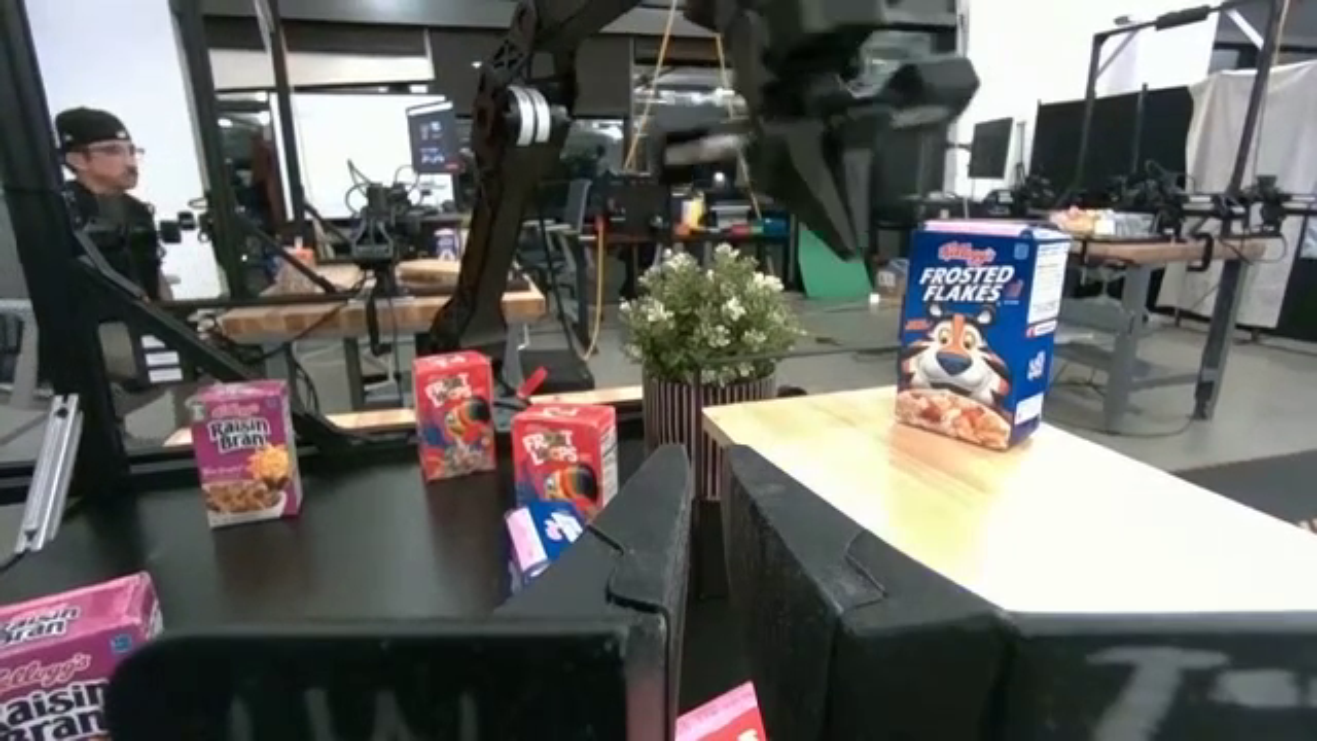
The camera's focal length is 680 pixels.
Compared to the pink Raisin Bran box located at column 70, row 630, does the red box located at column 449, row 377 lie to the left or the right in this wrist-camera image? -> right
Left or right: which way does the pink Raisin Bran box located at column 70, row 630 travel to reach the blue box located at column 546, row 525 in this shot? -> right
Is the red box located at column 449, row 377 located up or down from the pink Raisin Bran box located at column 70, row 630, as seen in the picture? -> up
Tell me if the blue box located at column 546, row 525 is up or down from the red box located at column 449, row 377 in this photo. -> down
